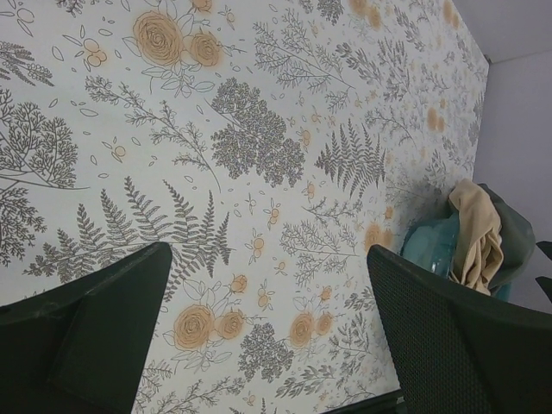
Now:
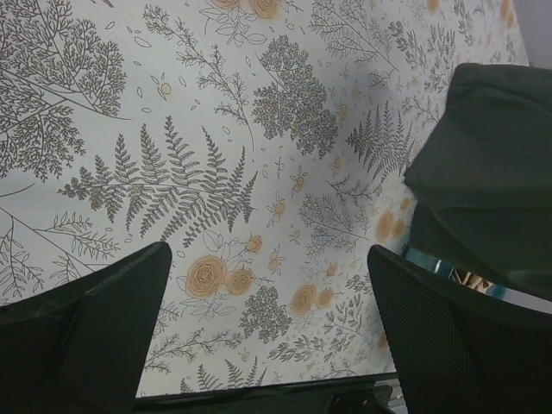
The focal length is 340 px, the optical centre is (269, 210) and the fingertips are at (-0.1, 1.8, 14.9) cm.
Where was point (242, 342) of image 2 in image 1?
[245, 386]
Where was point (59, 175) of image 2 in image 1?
[22, 256]
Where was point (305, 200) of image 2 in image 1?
[284, 230]
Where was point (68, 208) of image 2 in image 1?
[37, 286]
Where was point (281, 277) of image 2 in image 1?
[274, 311]
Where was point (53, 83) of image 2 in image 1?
[3, 168]
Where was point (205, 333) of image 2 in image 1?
[204, 384]
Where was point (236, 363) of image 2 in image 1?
[243, 409]
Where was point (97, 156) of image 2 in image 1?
[60, 230]
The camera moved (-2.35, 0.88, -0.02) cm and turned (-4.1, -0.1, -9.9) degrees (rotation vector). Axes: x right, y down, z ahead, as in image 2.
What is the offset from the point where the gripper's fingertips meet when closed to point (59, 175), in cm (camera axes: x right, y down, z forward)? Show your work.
Match in image 1: (22, 256)
Lens distortion: small
Without the rotation = (22, 256) rotated by (4.1, 0.1, 9.9) degrees = (21, 189)
Shift in x = 21 - 59 = -38 px
Pixels from centre = 21 - 269 = -248 px
Depth = (focal length × move right - pixels from centre × move ahead) / shift = (340 × (-2.35) - (-248) × (-0.02)) / (-38) = (-799 - 4.96) / (-38) = -803.96 / (-38) = 21.2 cm
Right of the camera ≈ -13.3 cm
Down from the camera ≈ -2.2 cm
Offset = (right, down, depth) - fingertips = (-13.3, -2.2, 21.2) - (-0.1, 1.8, 14.9) = (-13.2, -4.0, 6.3) cm
Between the fingers? no
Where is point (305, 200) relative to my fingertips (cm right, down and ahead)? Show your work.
Match in image 1: (284, 230)
Lens distortion: small
Without the rotation = (284, 230) rotated by (4.1, 0.1, 9.9) degrees = (283, 208)
Shift in x = 283 - 305 = -22 px
Pixels from centre = 283 - 269 = 14 px
Depth = (focal length × move right - pixels from centre × move ahead) / shift = (340 × (-2.35) - 14 × (-0.02)) / (-22) = (-799 - (-0.28)) / (-22) = -798.72 / (-22) = 36.3 cm
Right of the camera = (x - centre x) × depth / focal length = (305 - 269) × 36.3 / 340 = 3.8 cm
Down from the camera = (y - centre y) × depth / focal length = (200 - 210) × 36.3 / 340 = -1.1 cm
Offset = (right, down, depth) - fingertips = (3.8, -1.1, 36.3) - (-0.1, 1.8, 14.9) = (3.9, -2.9, 21.4) cm
Between the fingers? no
